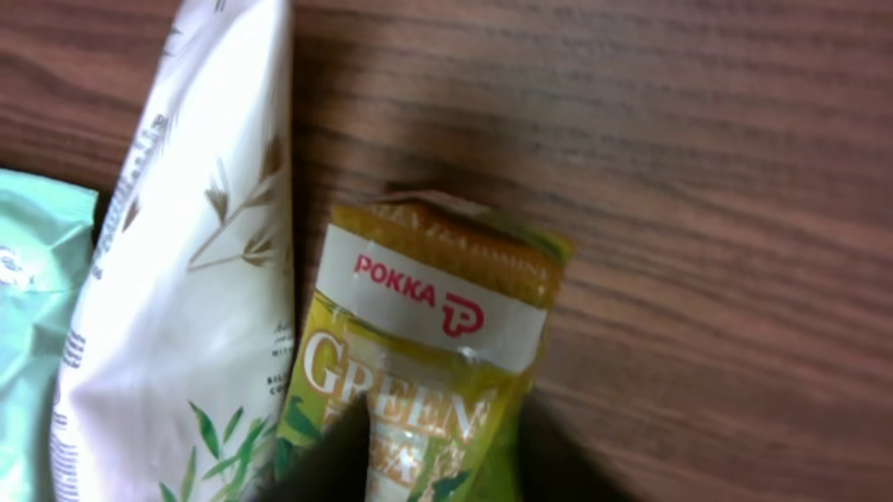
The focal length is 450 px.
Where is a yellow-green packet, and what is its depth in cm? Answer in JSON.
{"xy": [438, 279], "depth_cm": 9.6}
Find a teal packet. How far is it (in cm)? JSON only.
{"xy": [45, 204], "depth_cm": 13.2}
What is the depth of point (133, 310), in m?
0.103
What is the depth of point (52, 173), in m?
0.146
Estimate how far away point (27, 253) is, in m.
0.132
